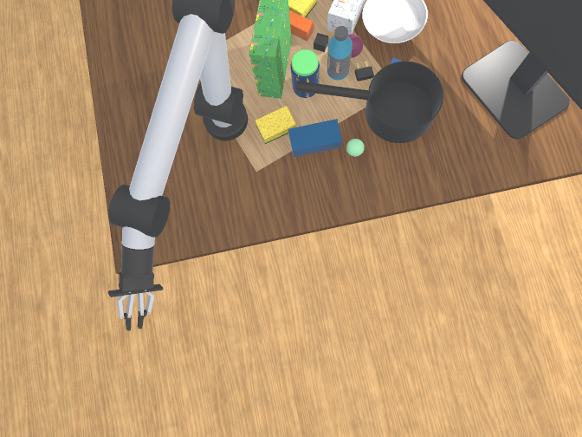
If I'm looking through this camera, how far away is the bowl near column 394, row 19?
The picture puts the bowl near column 394, row 19 at a depth of 1.35 meters.
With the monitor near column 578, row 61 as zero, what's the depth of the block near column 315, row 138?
The additional distance from the camera to the block near column 315, row 138, beyond the monitor near column 578, row 61, is 0.20 meters.
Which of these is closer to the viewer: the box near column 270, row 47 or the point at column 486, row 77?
Between the box near column 270, row 47 and the point at column 486, row 77, the one that comes first in depth is the box near column 270, row 47.
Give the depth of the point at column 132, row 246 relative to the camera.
The distance between the lens and the point at column 132, row 246 is 1.00 meters.
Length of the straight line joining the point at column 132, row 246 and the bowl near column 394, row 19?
Measured point to point, the point at column 132, row 246 and the bowl near column 394, row 19 are 0.88 meters apart.
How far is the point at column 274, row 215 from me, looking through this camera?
Judging by eye, the point at column 274, row 215 is 1.26 meters from the camera.
